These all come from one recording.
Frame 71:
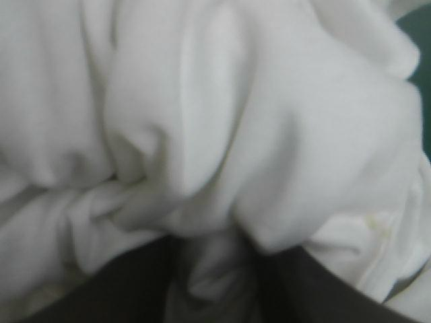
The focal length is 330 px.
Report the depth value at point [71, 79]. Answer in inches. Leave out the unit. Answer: 3.2
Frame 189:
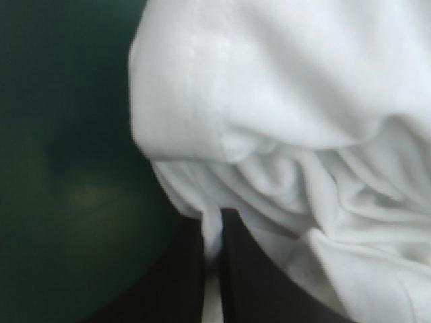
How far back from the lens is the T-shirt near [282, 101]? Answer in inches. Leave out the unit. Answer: 2.9
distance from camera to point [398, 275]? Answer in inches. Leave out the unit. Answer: 4.0
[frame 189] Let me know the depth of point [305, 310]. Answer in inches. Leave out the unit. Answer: 2.4
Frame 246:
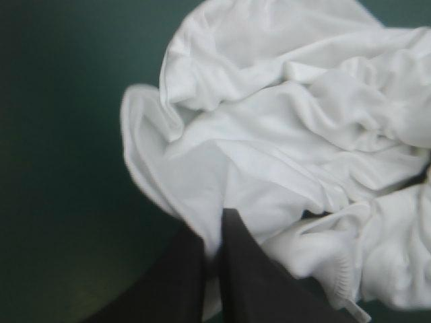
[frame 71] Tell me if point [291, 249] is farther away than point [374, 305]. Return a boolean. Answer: True
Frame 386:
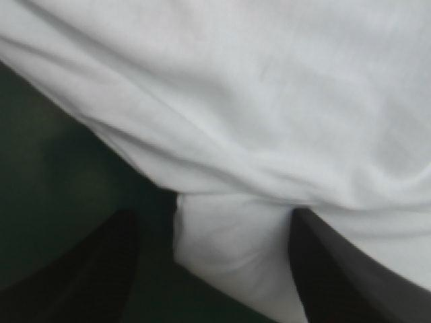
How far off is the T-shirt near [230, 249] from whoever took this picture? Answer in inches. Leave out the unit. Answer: 4.6
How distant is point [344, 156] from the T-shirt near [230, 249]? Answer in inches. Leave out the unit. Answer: 2.0
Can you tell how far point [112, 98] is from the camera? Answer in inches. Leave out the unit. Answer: 3.5
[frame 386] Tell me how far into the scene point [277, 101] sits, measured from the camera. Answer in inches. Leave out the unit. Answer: 3.9
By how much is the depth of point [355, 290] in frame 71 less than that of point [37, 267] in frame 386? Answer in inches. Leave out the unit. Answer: 2.0
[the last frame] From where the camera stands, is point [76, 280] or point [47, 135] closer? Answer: point [76, 280]
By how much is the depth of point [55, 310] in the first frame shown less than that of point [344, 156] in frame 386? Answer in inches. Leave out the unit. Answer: 1.9
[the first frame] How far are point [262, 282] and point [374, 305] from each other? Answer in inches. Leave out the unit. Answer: 1.5
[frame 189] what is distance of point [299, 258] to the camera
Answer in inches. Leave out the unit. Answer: 4.3
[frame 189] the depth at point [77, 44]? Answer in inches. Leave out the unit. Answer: 3.7
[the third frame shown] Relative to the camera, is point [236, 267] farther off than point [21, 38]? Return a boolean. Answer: False
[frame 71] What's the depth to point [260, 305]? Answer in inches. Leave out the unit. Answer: 4.0
